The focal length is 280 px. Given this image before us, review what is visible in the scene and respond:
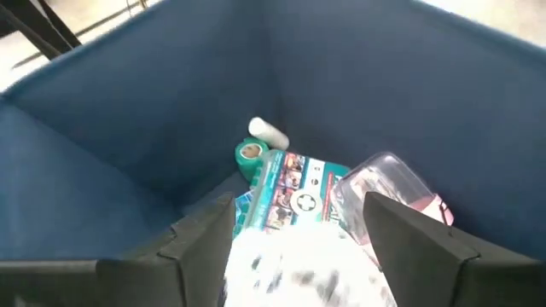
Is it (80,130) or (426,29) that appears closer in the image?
(426,29)

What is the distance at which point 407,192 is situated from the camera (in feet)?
0.857

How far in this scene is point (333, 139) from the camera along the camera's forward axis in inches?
13.49

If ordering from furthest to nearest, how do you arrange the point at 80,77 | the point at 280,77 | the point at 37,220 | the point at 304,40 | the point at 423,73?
the point at 280,77 → the point at 304,40 → the point at 80,77 → the point at 423,73 → the point at 37,220

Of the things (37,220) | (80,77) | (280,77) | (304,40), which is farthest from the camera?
(280,77)

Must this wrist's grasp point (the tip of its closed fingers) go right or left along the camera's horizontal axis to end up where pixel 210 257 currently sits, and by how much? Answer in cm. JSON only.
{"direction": "left", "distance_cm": 2.8}

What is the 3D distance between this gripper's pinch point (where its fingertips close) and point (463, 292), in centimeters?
6.0

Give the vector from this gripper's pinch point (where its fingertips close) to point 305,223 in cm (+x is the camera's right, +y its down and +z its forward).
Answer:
(2.3, 5.3, 18.3)

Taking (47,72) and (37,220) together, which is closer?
(37,220)

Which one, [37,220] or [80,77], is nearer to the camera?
[37,220]

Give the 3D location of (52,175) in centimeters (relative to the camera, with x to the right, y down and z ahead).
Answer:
(-16.7, 1.5, 20.6)

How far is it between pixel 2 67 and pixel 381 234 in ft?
8.071

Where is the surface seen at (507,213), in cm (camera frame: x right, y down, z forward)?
(18.0, 4.5, 21.1)

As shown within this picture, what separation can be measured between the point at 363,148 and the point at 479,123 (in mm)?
131

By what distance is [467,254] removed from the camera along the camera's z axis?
0.197 feet

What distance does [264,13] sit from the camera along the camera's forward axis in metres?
0.290

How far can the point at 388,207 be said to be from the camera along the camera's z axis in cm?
8.9

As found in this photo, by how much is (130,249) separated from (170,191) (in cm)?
13.6

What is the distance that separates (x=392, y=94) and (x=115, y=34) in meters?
0.234

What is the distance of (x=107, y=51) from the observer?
0.230 metres

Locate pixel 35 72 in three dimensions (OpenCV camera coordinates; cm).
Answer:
(-18.4, -6.5, 21.0)

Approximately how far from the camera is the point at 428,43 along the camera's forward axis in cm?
18.1

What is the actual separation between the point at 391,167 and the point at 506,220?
3.80 inches

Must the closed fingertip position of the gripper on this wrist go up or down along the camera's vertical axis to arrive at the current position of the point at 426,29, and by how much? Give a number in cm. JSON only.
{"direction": "up", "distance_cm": 9.9}

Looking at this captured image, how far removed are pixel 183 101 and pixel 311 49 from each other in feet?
0.480

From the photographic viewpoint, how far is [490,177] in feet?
0.663

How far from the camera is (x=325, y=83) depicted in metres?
0.287
